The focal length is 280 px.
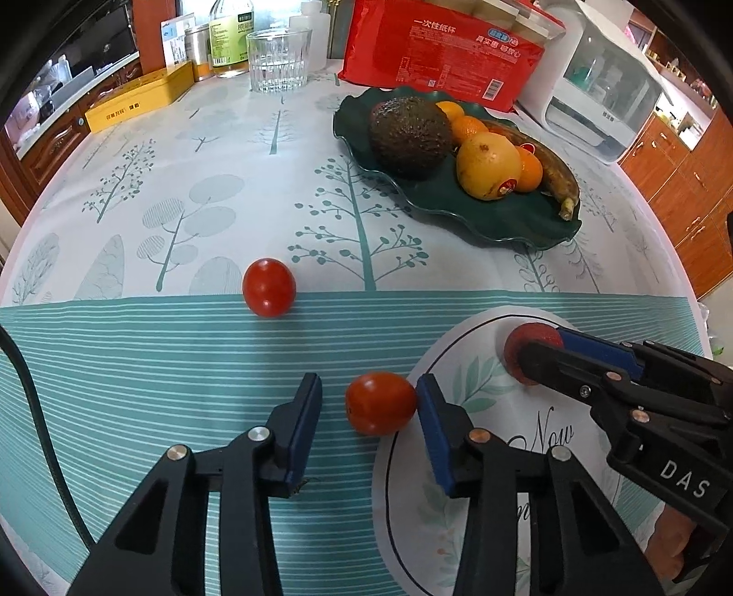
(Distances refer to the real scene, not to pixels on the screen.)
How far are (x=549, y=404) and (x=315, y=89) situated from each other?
0.402m

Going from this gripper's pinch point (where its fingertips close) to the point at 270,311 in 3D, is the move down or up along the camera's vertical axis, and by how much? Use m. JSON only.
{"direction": "up", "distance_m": 0.034}

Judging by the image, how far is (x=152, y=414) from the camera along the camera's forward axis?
107mm

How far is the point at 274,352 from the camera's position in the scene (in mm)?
132

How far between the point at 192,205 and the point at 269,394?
0.146 meters

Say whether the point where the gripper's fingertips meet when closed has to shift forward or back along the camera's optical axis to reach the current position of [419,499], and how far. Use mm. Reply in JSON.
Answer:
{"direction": "back", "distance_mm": 21}

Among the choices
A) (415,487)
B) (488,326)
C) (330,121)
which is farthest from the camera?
(330,121)

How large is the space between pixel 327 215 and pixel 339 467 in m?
0.146

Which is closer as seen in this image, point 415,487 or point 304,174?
point 415,487

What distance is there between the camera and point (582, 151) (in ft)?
1.163

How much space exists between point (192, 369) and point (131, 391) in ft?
0.143

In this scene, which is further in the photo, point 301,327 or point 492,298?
point 492,298

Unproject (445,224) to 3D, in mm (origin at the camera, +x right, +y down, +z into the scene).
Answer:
(57, -60, 186)

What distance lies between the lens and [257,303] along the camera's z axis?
12.3cm

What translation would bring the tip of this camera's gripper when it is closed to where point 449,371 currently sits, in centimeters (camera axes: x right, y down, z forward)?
(4.4, -0.3, 1.0)

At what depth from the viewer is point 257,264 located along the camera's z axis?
0.410ft

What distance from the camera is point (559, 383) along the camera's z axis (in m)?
0.094

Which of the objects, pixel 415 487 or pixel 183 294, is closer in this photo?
pixel 415 487

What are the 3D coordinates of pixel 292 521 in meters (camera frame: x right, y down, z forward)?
(-0.033, 0.095, 0.098)

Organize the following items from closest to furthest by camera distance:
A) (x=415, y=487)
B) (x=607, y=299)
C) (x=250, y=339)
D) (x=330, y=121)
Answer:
(x=415, y=487) → (x=250, y=339) → (x=607, y=299) → (x=330, y=121)

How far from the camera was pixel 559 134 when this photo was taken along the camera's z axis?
1.134ft

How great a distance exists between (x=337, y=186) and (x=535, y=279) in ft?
0.522

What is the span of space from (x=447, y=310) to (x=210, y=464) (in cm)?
13.7

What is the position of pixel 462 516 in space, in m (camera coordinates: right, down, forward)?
(0.048, 0.103, 0.107)

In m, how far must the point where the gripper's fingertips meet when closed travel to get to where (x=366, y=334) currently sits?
0.026

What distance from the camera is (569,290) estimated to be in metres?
0.181

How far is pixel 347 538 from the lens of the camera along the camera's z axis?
0.098 metres
